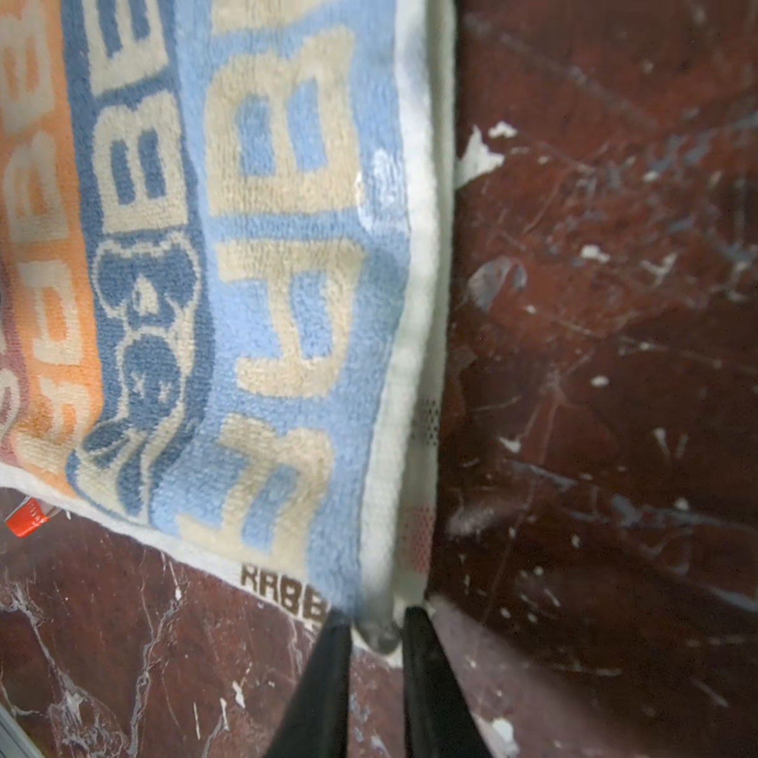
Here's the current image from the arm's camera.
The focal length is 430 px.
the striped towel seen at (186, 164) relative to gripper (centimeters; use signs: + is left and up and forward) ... 4.7, 8.5, 6.5
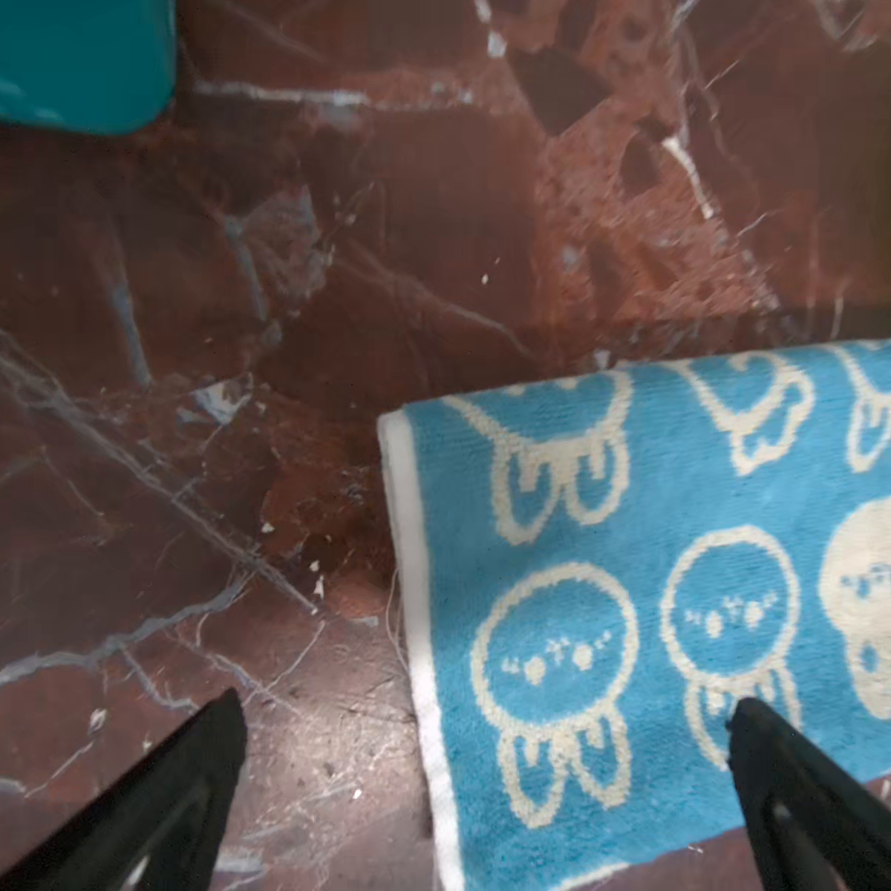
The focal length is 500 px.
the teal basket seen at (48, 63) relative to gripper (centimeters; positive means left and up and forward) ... 7.5, 10.4, 4.6
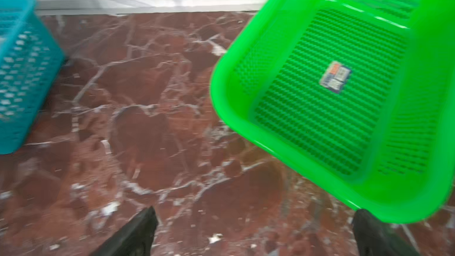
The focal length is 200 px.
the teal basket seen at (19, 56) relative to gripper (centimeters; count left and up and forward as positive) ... 35.9, 1.0, 25.2
